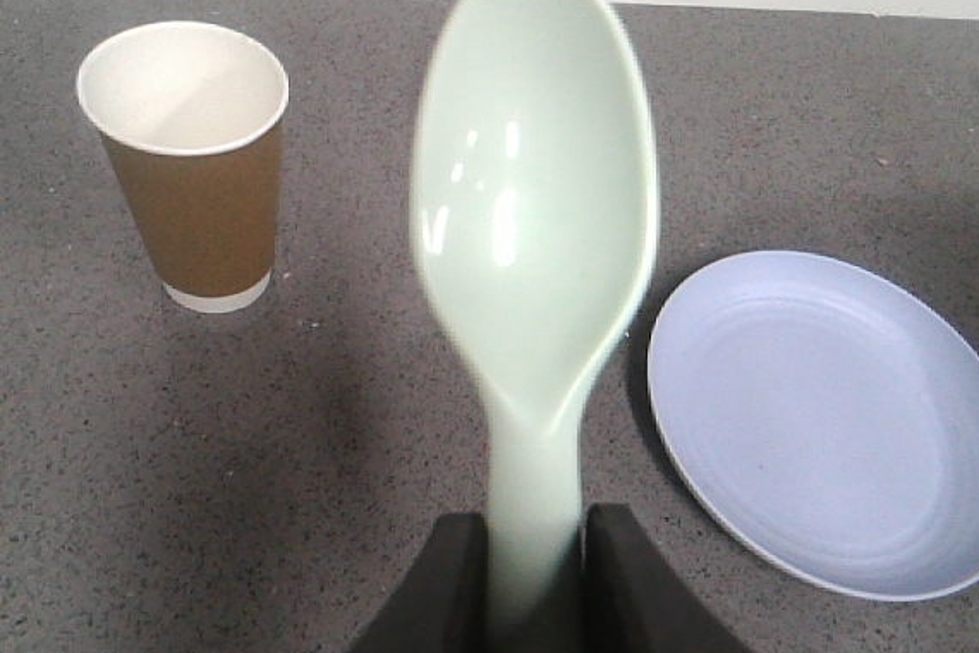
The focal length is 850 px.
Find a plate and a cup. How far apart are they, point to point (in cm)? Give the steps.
Plate: at (835, 425), depth ~ 49.6 cm
Cup: at (189, 160), depth ~ 36.0 cm
Difference in the image plane ~ 34.4 cm
Depth difference = 49.6 - 36.0 = 13.6 cm
Total distance = sqrt(difference in the image plane**2 + depth difference**2) = sqrt(34.4**2 + 13.6**2) = 37.0 cm
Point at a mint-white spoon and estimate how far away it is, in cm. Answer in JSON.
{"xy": [531, 238], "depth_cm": 13.3}
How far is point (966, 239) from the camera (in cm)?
62.7
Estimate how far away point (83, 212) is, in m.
0.49
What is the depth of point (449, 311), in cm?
12.9
